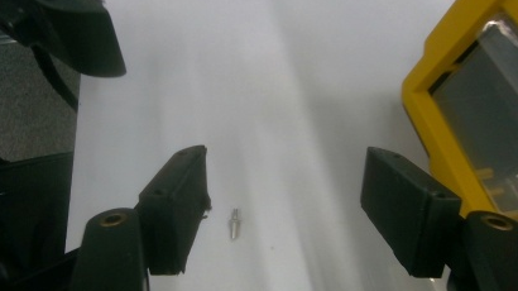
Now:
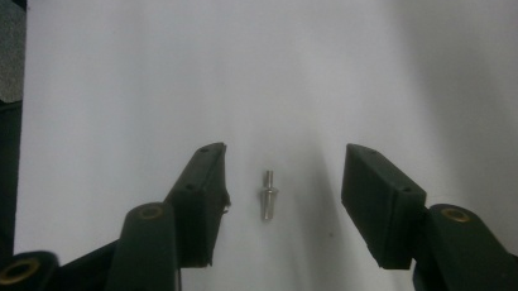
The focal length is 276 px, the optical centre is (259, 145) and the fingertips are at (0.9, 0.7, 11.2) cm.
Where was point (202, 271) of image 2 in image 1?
[174, 279]
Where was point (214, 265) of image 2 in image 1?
[186, 272]
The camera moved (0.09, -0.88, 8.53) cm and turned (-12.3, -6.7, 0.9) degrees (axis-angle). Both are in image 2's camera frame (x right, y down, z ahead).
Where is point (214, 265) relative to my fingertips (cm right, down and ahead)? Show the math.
Match in image 1: (186, 272)
Lens distortion: small
Without the rotation = (186, 272) rotated by (12.3, 6.7, -0.9) degrees = (225, 205)
Disparity in y = 205 - 265 = -60 px
Pixels from centre = 205 - 145 = 60 px
Depth = (focal length * move down - pixels from centre * move ahead) / disparity = (276 * (-0.88) - 60 * 8.53) / (-60) = (-242.88 - 511.8) / (-60) = -754.68 / (-60) = 12.6 cm
Right of the camera = (x - centre x) * depth / focal length = (214 - 259) * 12.6 / 276 = -2.1 cm
Down from the camera = (y - centre y) * depth / focal length = (265 - 145) * 12.6 / 276 = 5.5 cm
Offset = (right, down, depth) - fingertips = (-2.1, 5.5, 12.6) - (0.9, 0.7, 11.2) = (-3.0, 4.8, 1.4) cm
Between the fingers? no
